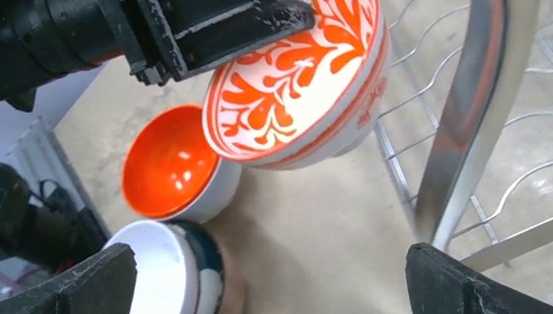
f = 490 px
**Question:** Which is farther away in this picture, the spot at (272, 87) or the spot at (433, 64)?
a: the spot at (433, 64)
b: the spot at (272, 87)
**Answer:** a

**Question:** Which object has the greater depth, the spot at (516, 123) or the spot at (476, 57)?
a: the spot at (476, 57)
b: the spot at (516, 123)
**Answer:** b

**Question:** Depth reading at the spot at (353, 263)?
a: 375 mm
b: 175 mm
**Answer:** a

